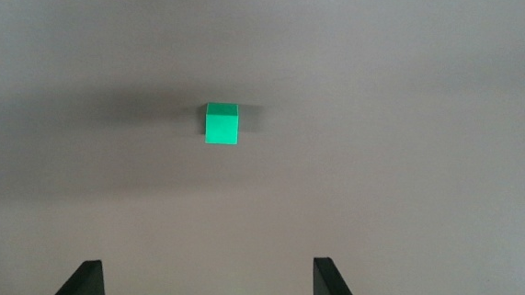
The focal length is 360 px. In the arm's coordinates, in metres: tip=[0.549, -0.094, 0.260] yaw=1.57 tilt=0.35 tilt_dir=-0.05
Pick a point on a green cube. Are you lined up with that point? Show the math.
Green cube: at (222, 115)
Going straight down, the gripper lands at: (224, 83)
Gap right in the picture ≈ -0.003 m
Gap up in the picture ≈ -0.026 m
Picture right, in the arm's axes = (cos(yaw), sin(yaw)) = (cos(1.57), sin(1.57)) = (0.001, 1.000)
Picture up, in the arm's axes = (-sin(yaw), cos(yaw)) = (-1.000, 0.001)
Move = gap right × picture right + gap up × picture up = -0.003 × (0.001, 1.000) + (-0.026) × (-1.000, 0.001) = (0.026, -0.003) m
Goal = tip + move = (0.549, -0.094) + (0.026, -0.003) = (0.575, -0.097) m
Length of the move = √(0.026² + (-0.003)²) = 0.026 m
Lined up (within 0.02 m)? 0.026 ≥ 0.02, so no
